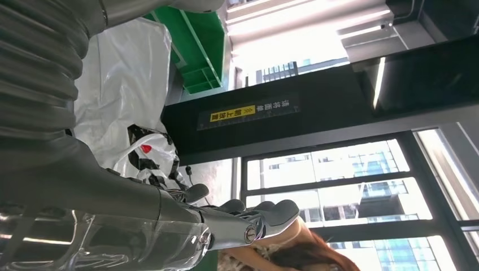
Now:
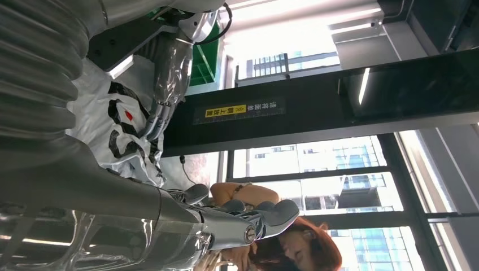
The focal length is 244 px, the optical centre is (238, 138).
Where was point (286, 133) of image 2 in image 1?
[301, 134]
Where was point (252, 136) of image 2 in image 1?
[262, 139]
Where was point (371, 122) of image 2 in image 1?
[400, 115]
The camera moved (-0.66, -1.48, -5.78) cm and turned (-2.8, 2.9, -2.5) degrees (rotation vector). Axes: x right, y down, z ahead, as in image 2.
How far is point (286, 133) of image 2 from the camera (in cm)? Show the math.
Same point in image 1: (301, 134)
Lens distortion: small
With the camera's turn undone = (301, 134) rotated by (2.8, -2.9, 2.5) degrees = (288, 125)
Disparity in y = 125 − 133 = -8 px, too small to triangulate
Estimated depth ≈ 51.1 cm
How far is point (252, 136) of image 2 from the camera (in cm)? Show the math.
Same point in image 1: (262, 139)
Lens distortion: small
With the camera's turn undone = (262, 139) rotated by (2.8, -2.9, 2.5) degrees = (250, 128)
Disparity in y = 128 − 136 = -8 px, too small to triangulate
Estimated depth ≈ 52.8 cm
